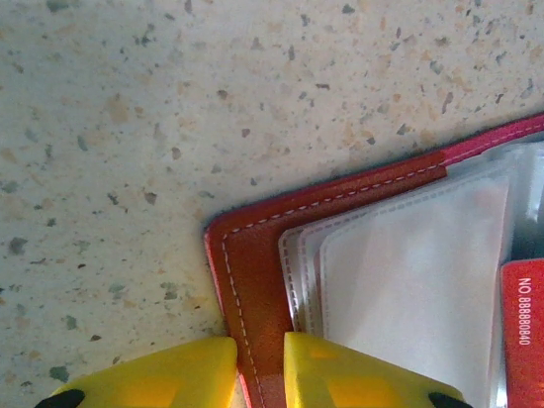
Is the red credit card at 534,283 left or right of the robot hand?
The answer is right.
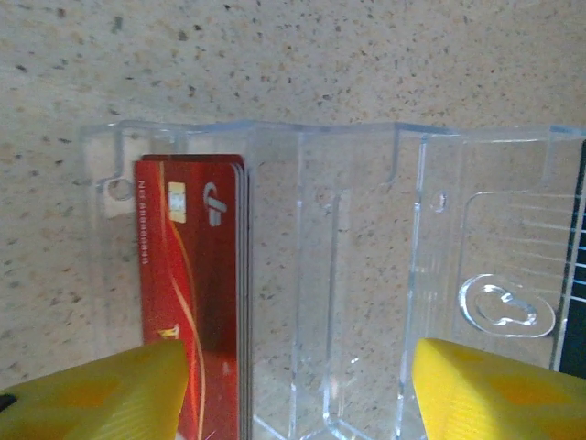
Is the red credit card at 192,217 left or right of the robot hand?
The answer is left.
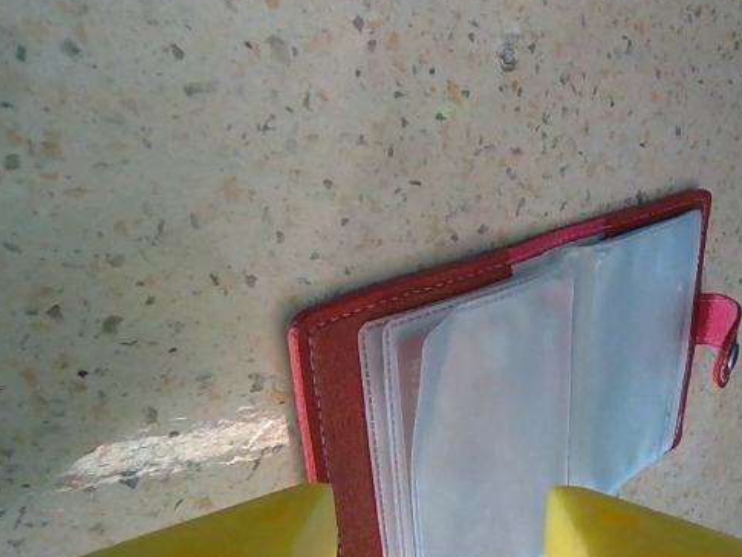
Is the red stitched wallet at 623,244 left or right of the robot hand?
The answer is right.
